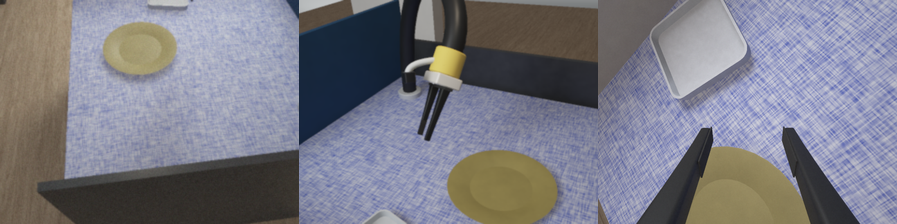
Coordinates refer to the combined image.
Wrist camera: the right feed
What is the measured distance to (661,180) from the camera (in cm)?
33.5

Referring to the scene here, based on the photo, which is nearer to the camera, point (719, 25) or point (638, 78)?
point (719, 25)

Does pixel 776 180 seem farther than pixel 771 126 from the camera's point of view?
No

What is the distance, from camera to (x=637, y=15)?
42.7 centimetres

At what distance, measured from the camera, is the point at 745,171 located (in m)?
0.272

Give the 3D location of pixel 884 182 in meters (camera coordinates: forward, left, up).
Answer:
(0.223, -0.178, -0.092)

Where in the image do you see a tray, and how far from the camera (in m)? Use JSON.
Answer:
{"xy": [698, 46], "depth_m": 0.325}

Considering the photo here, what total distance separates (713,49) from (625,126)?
0.848ft

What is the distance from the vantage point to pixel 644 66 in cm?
37.0

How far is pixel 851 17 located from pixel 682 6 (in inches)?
11.43

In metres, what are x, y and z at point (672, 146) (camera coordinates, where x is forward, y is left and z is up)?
(0.333, 0.145, -0.067)

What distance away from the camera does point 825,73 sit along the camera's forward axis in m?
0.254

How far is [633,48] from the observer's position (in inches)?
19.21

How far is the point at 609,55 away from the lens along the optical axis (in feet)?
1.515

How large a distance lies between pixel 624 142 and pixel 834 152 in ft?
1.352

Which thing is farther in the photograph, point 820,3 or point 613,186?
point 613,186

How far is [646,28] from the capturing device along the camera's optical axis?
1.529ft

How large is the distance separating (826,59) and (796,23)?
77 millimetres
